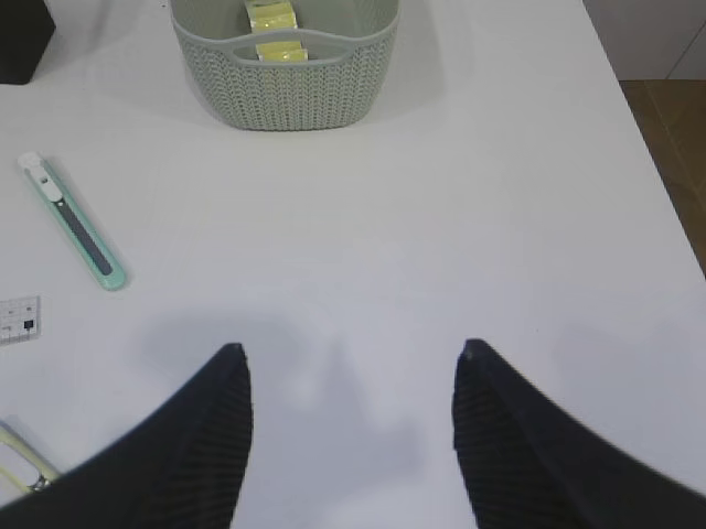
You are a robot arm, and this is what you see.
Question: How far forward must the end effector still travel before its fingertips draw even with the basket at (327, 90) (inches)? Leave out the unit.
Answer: 11.1

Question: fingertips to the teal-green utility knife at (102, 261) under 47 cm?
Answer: Yes.

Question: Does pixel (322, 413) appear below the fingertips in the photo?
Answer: Yes.

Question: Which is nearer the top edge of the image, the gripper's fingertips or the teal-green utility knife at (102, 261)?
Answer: The teal-green utility knife at (102, 261).

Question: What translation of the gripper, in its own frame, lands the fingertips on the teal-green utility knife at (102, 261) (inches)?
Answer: left by 6.0 / down by 3.1 / forward by 8.3

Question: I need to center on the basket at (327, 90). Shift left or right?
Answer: left

